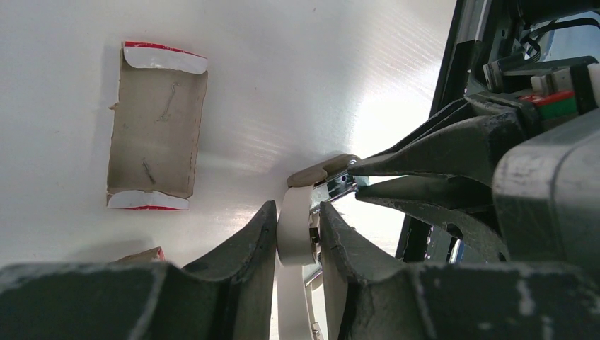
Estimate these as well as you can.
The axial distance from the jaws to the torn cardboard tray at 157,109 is 4 cm.
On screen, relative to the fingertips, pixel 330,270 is lower.
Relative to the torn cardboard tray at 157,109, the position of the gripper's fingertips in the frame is lower.
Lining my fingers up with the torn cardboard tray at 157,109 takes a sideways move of 7 cm to the left.
